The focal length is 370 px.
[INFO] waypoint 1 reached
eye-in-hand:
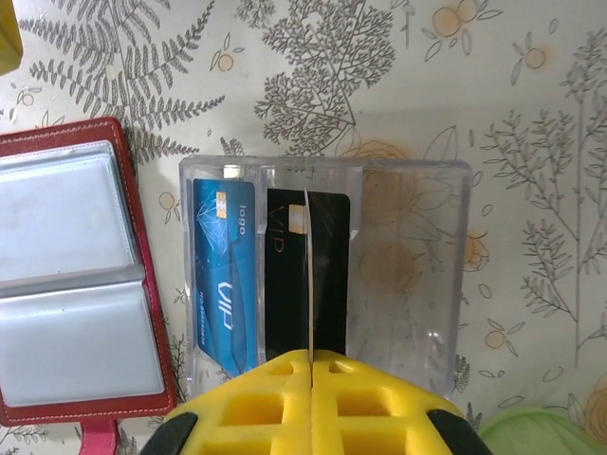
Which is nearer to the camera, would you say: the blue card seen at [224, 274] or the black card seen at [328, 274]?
The black card

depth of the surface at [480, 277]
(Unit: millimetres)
179 mm

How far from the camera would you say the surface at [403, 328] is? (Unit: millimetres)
183 mm

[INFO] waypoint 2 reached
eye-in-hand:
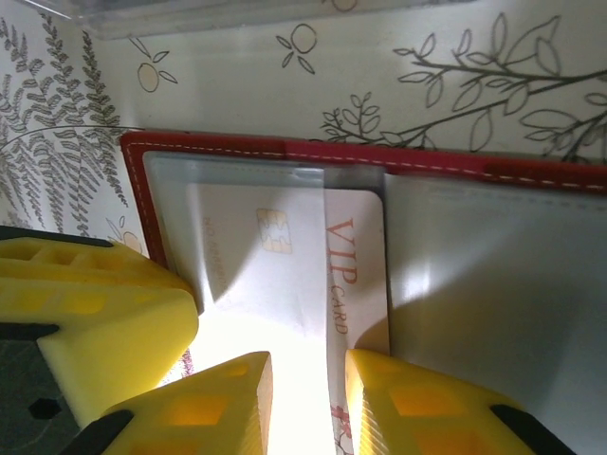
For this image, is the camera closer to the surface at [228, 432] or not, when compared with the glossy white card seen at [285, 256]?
Yep

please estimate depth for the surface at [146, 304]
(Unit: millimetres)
99 mm

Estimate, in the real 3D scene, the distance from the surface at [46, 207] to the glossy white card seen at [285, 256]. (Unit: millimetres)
141 mm

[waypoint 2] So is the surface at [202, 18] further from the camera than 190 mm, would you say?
Nope

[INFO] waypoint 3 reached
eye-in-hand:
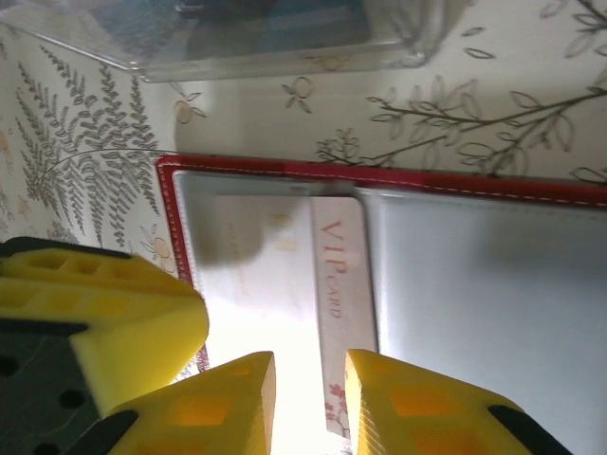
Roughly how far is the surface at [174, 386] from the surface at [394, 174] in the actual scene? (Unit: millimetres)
70 mm

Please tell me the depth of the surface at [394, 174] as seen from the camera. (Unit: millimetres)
95 mm

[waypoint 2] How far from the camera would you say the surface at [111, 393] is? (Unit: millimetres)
91 mm

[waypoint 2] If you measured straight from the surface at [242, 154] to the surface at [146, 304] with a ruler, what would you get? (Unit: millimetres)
48 mm

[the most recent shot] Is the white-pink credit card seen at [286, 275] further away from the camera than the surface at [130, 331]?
Yep

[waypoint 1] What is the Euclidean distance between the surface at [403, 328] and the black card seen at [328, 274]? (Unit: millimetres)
82 mm

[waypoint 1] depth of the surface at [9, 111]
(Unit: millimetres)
189 mm

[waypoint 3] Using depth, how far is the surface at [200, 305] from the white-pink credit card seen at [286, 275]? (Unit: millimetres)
30 mm

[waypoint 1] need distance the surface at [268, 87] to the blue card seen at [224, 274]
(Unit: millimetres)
89 mm

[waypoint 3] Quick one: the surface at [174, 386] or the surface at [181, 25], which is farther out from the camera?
The surface at [181, 25]

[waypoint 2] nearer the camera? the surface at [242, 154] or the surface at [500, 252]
The surface at [500, 252]

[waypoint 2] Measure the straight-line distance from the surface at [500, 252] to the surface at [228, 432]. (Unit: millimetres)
57 mm

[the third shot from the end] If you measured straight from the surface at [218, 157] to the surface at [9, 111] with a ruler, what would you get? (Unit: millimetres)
113 mm

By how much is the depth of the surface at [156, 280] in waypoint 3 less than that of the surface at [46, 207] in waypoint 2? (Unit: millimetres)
48 mm

